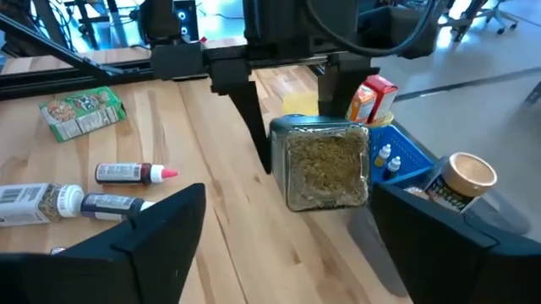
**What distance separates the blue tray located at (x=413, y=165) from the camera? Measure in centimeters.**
47.3

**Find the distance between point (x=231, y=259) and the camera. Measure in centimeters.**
36.9

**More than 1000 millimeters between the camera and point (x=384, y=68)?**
yep

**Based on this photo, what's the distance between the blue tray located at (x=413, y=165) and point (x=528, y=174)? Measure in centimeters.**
191.3

